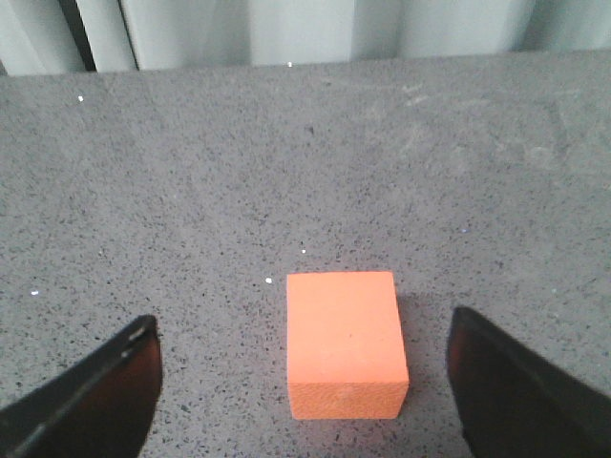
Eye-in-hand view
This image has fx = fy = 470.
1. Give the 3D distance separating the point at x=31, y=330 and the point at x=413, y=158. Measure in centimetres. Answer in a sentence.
That's roughly 33.4 centimeters.
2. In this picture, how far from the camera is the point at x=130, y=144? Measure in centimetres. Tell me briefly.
45.6 centimeters, roughly.
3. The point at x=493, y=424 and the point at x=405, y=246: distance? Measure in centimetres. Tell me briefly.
roughly 27.4 centimeters
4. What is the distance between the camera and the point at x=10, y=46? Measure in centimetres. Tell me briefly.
About 49.2 centimeters.
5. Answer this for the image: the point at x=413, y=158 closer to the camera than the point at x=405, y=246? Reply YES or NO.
NO
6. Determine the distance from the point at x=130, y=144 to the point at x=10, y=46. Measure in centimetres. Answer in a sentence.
I get 17.9 centimeters.
